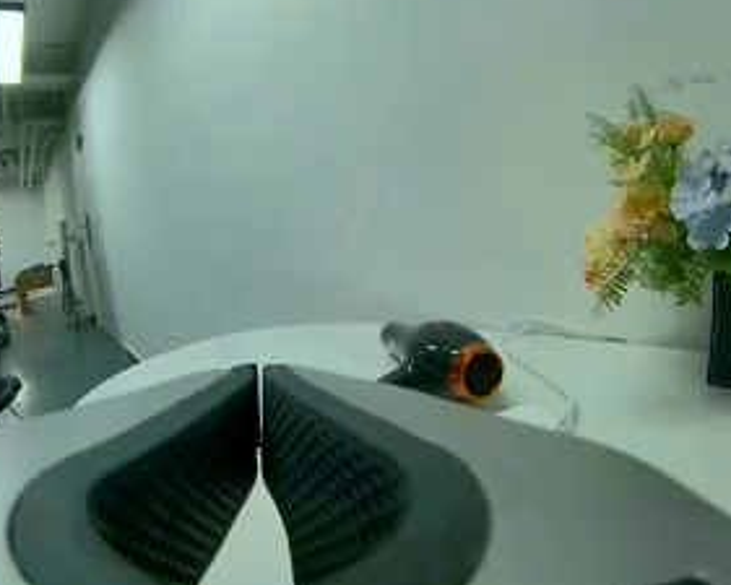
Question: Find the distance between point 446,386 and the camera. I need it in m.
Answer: 0.476 m

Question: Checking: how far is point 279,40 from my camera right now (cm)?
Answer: 82.5 cm

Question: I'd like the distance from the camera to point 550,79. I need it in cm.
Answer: 51.4 cm

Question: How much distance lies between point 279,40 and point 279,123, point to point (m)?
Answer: 0.218 m

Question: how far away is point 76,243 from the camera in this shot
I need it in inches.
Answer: 132.1 in

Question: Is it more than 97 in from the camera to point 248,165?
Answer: no

